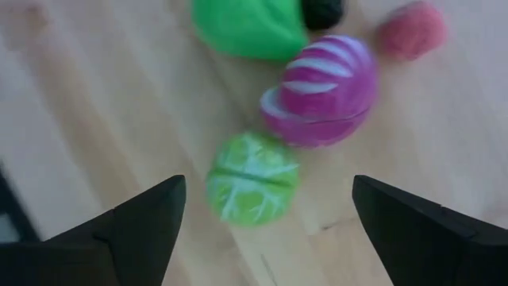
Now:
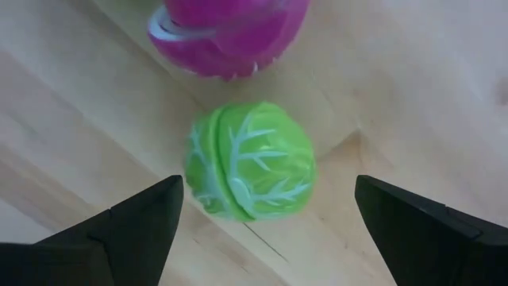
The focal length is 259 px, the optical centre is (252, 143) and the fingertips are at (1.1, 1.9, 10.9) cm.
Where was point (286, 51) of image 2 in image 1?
[339, 142]
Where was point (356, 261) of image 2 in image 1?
out of view
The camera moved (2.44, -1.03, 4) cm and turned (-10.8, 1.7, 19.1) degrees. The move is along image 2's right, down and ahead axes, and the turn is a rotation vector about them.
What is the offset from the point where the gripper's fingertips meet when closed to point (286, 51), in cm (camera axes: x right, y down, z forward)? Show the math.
In image 1: (339, 142)
Lens distortion: small
With the camera's turn undone = (339, 142) rotated by (10.8, -1.7, -19.1) degrees = (320, 66)
Shift in x = 320 − 286 = 34 px
Pixels from centre = 320 − 252 = 68 px
Depth = (focal length × move right − pixels from centre × move ahead) ÷ shift = (259 × 2.44 − 68 × 4) ÷ 34 = (631.96 − 272) ÷ 34 = 359.96 ÷ 34 = 10.6 cm
Right of the camera = (x − centre x) × depth ÷ focal length = (286 − 252) × 10.6 ÷ 259 = 1.4 cm
Down from the camera = (y − centre y) × depth ÷ focal length = (51 − 143) × 10.6 ÷ 259 = -3.8 cm
Offset = (right, down, depth) − fingertips = (1.4, -3.8, 10.6) − (1.1, 1.9, 10.9) = (0.3, -5.7, -0.3) cm
Is that point where the fingertips would close? no
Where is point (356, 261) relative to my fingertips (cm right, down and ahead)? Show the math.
In image 1: out of view, so can't triangulate
Estimated depth ≈ 14.8 cm
Right of the camera = (x − centre x) × depth ÷ focal length = (356 − 252) × 14.8 ÷ 259 = 5.9 cm
Down from the camera = (y − centre y) × depth ÷ focal length = (261 − 143) × 14.8 ÷ 259 = 6.7 cm
Offset = (right, down, depth) − fingertips = (5.9, 6.7, 14.8) − (1.1, 1.9, 10.9) = (4.8, 4.8, 3.9) cm
Is that point where the fingertips would close? no
